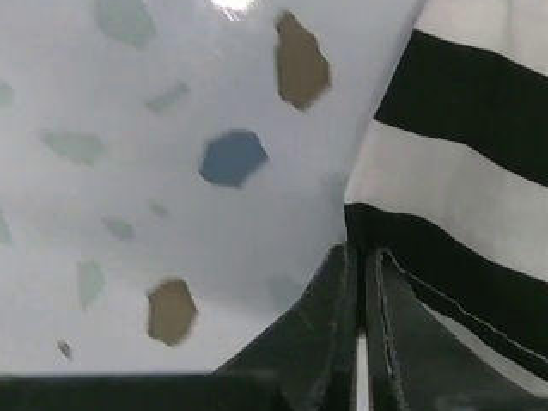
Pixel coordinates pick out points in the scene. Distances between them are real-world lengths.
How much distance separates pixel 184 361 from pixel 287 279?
0.126 ft

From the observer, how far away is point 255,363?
0.281ft

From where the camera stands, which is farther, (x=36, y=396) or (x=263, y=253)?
(x=263, y=253)

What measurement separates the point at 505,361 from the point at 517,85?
0.218 feet

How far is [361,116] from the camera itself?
5.36 inches

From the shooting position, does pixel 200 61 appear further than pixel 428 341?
Yes

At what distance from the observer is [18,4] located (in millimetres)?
140

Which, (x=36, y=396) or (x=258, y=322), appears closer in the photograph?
(x=36, y=396)

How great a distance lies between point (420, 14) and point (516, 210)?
46mm

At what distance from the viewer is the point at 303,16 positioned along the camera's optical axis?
129mm

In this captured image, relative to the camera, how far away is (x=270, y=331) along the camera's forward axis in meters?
0.10

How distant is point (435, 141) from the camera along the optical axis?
135 millimetres

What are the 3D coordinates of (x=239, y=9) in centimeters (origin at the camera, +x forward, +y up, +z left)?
(13.1, 3.8, 0.6)

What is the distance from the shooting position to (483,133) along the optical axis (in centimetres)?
13.2

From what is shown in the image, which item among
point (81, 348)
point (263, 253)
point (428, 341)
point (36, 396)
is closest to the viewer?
point (36, 396)

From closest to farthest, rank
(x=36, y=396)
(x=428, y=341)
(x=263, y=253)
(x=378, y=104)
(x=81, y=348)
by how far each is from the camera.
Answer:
(x=36, y=396) < (x=428, y=341) < (x=378, y=104) < (x=263, y=253) < (x=81, y=348)

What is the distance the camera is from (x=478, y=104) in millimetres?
129

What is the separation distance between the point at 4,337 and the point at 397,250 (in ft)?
0.34

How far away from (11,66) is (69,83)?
1.2 cm

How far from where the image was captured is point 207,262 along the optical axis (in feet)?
0.53

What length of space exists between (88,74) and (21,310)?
6.8cm

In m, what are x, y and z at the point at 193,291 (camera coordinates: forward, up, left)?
(0.166, -0.020, 0.019)

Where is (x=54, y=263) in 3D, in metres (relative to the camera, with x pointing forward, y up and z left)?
(0.170, -0.014, 0.052)
